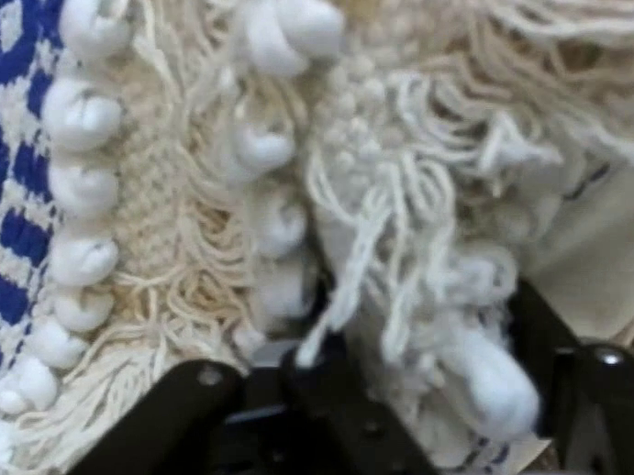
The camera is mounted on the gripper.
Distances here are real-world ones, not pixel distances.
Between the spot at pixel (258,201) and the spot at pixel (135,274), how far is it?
43 millimeters
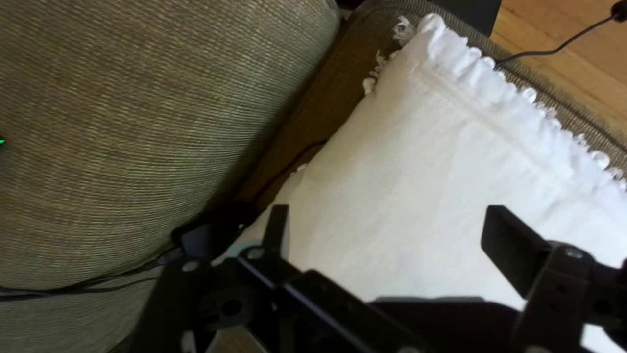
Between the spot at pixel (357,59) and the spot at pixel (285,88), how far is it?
99 millimeters
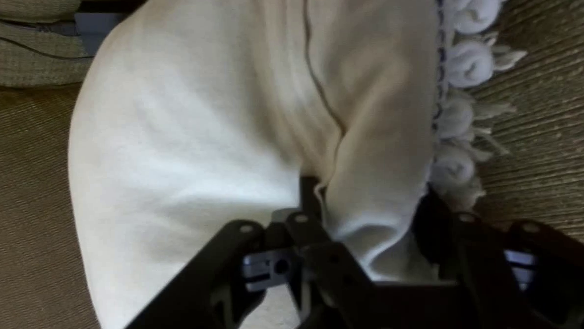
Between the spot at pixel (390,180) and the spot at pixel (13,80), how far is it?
609 millimeters
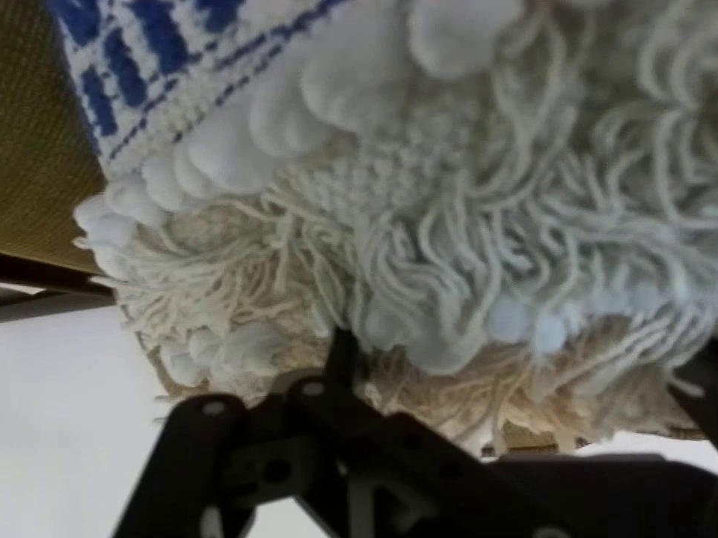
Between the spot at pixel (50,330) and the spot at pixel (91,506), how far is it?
259 millimeters
